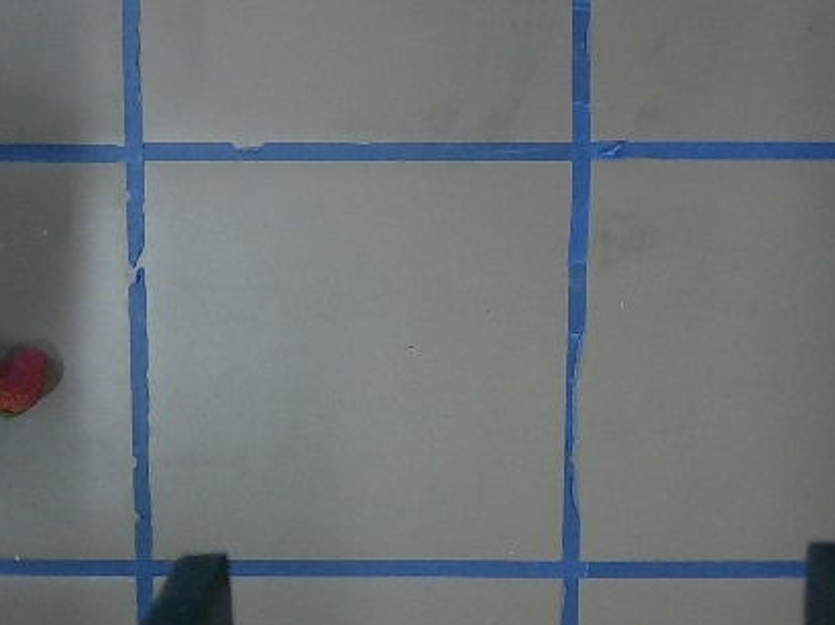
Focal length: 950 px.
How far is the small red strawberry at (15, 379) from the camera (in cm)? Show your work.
Actual size ≈ 3.0 cm
Edge pixels: (2, 359), (31, 405)
Size in pixels = √((31 − 2)² + (405 − 359)²) = 54 px
Depth = focal length × actual size / size in pixels = 950 × 3.0 / 54 = 52.8 cm
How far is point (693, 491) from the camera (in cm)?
53.7
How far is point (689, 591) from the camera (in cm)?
54.3
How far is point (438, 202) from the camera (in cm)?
52.0
